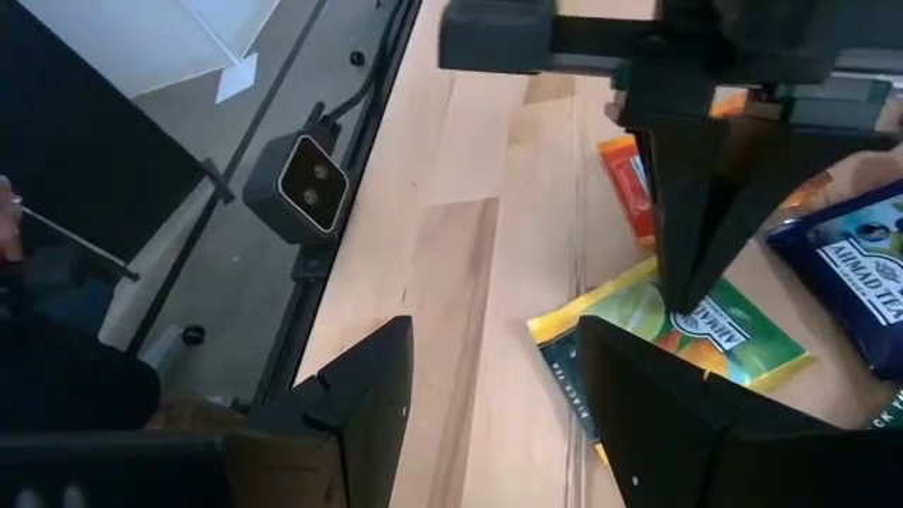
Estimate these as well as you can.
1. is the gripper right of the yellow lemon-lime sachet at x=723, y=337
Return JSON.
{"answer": false}
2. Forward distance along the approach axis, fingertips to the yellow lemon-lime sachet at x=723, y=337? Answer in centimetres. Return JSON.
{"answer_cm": 4.4}
